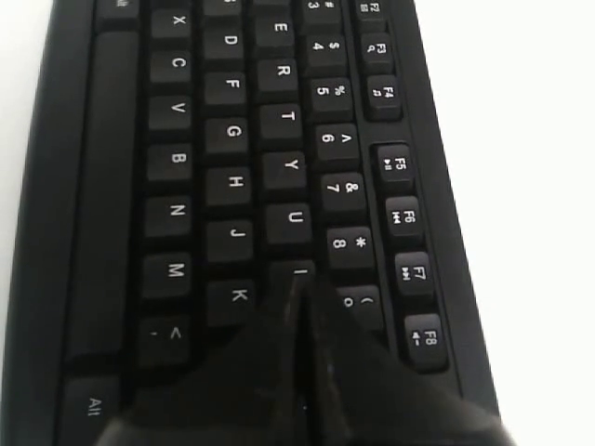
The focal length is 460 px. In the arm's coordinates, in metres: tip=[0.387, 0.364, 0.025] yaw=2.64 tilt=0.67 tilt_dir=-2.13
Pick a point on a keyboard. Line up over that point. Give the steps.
Keyboard: pixel (226, 148)
Spot straight below the gripper: (297, 334)
Gap right in the picture ≈ -0.024 m
Gap up in the picture ≈ 0.061 m
Picture right, in the arm's axes = (cos(yaw), sin(yaw)) = (cos(2.64), sin(2.64)) = (-0.877, 0.481)
Picture up, in the arm's axes = (-sin(yaw), cos(yaw)) = (-0.481, -0.877)
Move = gap right · picture right + gap up · picture up = -0.024 · (-0.877, 0.481) + 0.061 · (-0.481, -0.877) = (-0.008, -0.065) m
Goal = tip + move = (0.387, 0.364) + (-0.008, -0.065) = (0.379, 0.299) m
Length of the move = √((-0.008)² + (-0.065)²) = 0.065 m
Lined up already (within 0.02 m)? 0.065 ≥ 0.02, so no
